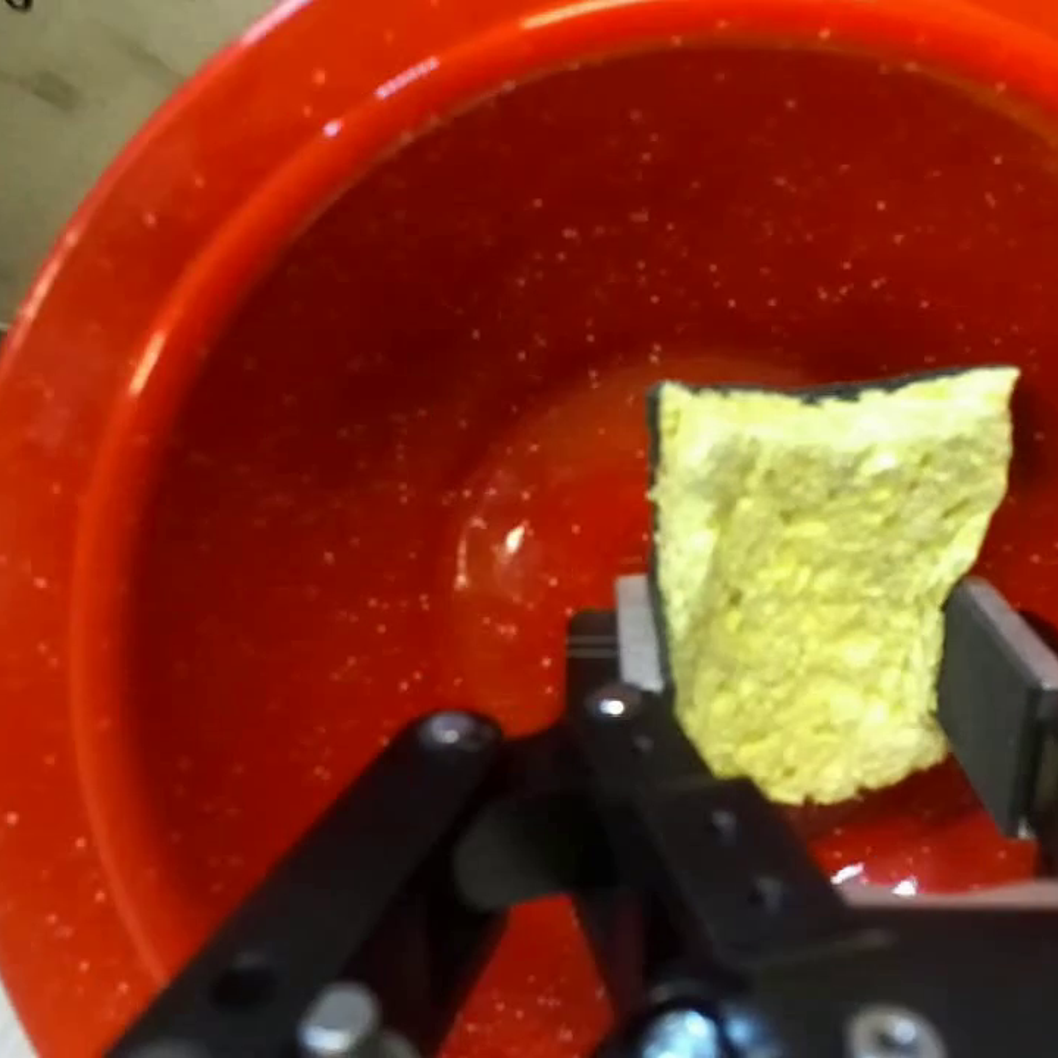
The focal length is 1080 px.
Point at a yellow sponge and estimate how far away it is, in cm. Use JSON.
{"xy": [830, 559], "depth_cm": 15.8}
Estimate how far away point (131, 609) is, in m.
0.151
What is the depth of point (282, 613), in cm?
16.9
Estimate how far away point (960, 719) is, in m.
0.160
